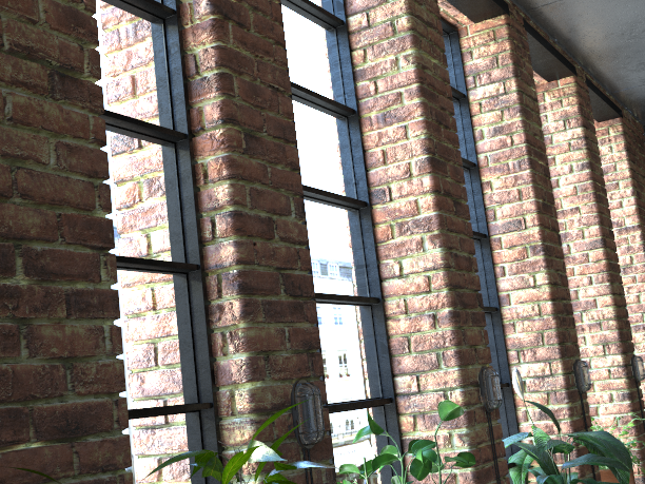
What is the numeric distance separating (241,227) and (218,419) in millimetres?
429

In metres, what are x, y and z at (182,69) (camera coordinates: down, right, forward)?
(-0.41, -0.33, 2.18)

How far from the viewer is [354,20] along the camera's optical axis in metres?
3.39

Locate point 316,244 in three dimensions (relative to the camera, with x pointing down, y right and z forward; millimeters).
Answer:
(7, -19, 2980)

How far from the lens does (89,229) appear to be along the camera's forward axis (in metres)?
1.66

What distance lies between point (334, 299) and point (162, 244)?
982 mm

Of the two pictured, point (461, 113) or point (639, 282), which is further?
point (639, 282)

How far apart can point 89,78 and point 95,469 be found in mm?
720

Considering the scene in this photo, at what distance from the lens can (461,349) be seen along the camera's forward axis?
310 centimetres

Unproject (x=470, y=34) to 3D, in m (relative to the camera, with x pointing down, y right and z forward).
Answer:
(-1.00, 0.71, 4.48)

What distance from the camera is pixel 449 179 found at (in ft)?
11.0

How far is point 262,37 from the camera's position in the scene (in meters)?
2.35

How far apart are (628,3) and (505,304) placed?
68.5 inches

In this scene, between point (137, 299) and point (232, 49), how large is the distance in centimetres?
65

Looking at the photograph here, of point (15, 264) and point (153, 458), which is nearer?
point (15, 264)

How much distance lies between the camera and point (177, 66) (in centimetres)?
219

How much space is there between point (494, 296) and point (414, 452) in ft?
5.58

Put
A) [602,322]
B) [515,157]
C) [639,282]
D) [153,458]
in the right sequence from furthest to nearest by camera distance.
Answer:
[639,282] → [602,322] → [515,157] → [153,458]

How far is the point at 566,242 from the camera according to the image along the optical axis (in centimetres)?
538

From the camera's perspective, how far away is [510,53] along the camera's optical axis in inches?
172

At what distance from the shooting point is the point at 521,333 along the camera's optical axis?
13.9 feet

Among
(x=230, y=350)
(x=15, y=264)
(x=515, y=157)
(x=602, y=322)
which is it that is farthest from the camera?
(x=602, y=322)
